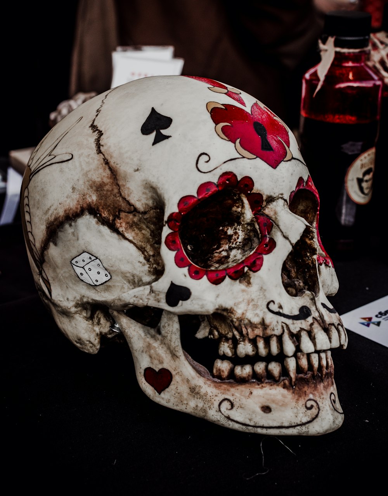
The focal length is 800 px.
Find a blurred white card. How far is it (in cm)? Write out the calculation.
Location: (144, 63)
Opposite edges: (112, 66), (183, 59)
Apparent span = √((183 − 112)² + (66 − 59)²) = 71 px
Real span ≈ 6.7 cm
Depth = focal length × real span ÷ apparent span = 800 × 6.7 ÷ 71 = 75.5 cm
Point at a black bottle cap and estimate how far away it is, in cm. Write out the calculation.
Location: (348, 28)
Opposite edges: (324, 24), (370, 32)
Apparent span = √((370 − 324)² + (32 − 24)²) = 47 px
Real span ≈ 3.4 cm
Depth = focal length × real span ÷ apparent span = 800 × 3.4 ÷ 47 = 57.9 cm
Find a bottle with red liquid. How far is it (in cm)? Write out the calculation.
Location: (343, 129)
Opposite edges: (336, 256), (343, 10)
Apparent span = √((343 − 336)² + (256 − 10)²) = 246 px
Real span ≈ 18.8 cm
Depth = focal length × real span ÷ apparent span = 800 × 18.8 ÷ 246 = 61.1 cm
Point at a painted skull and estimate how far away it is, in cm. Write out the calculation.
Location: (189, 252)
Opposite edges: (85, 103), (316, 433)
Apparent span = √((316 − 85)² + (433 − 103)²) = 403 px
Real span ≈ 22.3 cm
Depth = focal length × real span ÷ apparent span = 800 × 22.3 ÷ 403 = 44.3 cm
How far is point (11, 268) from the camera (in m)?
0.654
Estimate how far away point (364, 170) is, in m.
0.618
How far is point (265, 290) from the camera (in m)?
0.438
